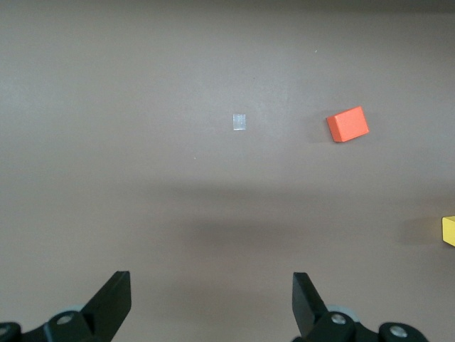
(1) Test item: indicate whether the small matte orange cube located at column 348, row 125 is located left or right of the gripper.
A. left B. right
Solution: B
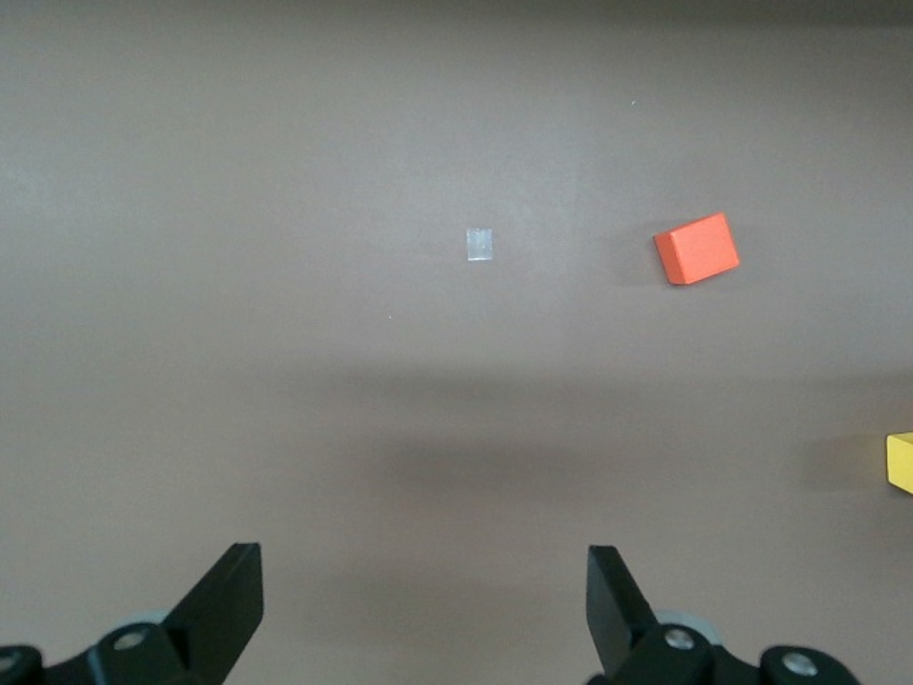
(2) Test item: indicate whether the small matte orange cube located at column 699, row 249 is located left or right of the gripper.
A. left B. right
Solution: B
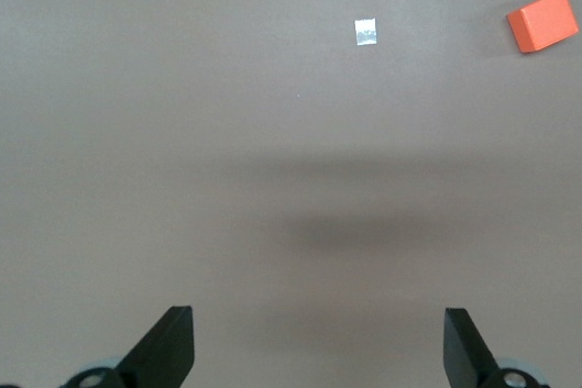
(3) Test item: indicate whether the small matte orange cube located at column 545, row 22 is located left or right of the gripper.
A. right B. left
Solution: A
